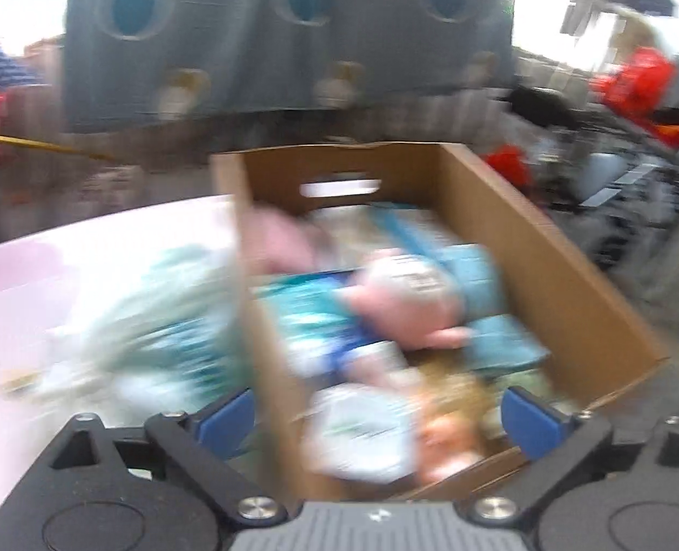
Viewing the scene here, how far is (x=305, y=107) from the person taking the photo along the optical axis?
1.385m

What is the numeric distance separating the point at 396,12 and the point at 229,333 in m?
1.376

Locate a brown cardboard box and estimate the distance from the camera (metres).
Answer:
(564,274), 0.325 metres

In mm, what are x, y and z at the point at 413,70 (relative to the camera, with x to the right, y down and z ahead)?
(265, -784, 1372)

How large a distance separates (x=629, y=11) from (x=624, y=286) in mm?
1433

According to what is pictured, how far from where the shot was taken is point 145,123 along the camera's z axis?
1.233m

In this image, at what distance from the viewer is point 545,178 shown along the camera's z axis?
151.0cm

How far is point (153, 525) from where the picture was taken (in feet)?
0.164

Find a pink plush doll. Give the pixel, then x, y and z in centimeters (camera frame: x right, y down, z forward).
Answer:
(407,301), at (5.5, 2.1, 32.4)

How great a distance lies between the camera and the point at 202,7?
103.6 centimetres

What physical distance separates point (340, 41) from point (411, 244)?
1129mm

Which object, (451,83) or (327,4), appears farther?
(451,83)

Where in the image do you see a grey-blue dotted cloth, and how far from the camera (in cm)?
[288,37], 118.8 cm

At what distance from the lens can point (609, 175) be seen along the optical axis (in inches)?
39.28

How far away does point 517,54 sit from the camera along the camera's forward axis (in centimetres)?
141.5

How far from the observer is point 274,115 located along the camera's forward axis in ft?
4.693

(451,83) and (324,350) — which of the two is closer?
(324,350)

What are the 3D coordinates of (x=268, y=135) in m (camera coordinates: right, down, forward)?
(-0.282, -0.541, 1.477)

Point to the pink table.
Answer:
(24, 296)

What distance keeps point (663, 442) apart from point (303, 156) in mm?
439

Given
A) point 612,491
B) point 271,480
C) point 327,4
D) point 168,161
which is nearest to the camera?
point 612,491
